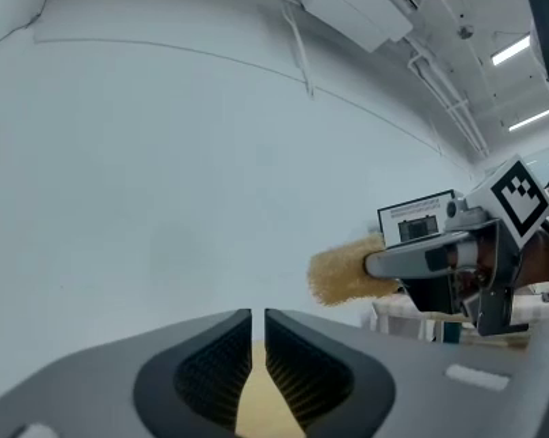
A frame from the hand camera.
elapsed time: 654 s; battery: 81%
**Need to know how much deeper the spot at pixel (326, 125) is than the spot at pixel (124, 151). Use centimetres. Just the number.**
57.1

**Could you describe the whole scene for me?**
The view is from a gripper with two black ribbed fingers at the bottom, facing a big, mostly bare white wall. On the right, another device with a black-and-white square marker holds a fuzzy tan object that looks like a roller. Pipes and bright strip lights can be seen near the ceiling at the upper right.

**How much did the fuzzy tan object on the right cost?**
I can't tell its price from the photo.

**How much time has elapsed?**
The elapsed time is 654 s.

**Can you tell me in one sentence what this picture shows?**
A close view from a gripper shows its two dark ribbed fingers in front of a large white wall, with another gripper device holding a fuzzy tan roller-like object on the right.

